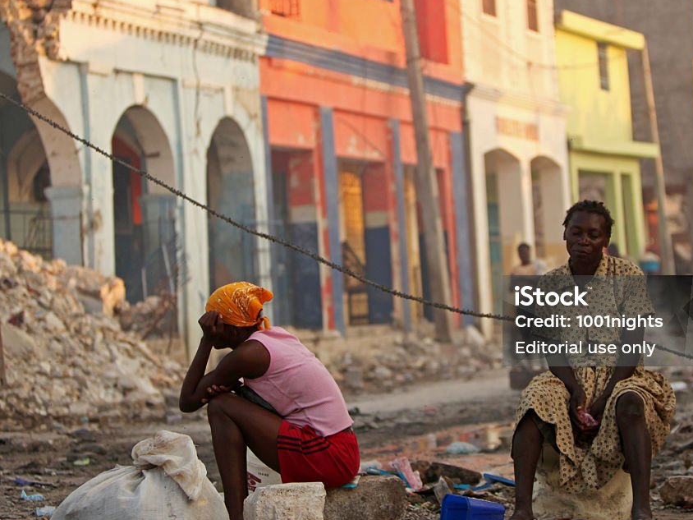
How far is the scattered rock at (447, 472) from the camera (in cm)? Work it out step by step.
Edge pixels: (413, 468), (481, 474)
Physical size ≈ 38.6 cm
Apparent size = sqrt((481 - 413)^2 + (474 - 468)^2) = 68 px
Focal length ≈ 2810 px
Distance = focal length * physical size / apparent size = 2810 * 38.6 / 68 = 1595.1 cm
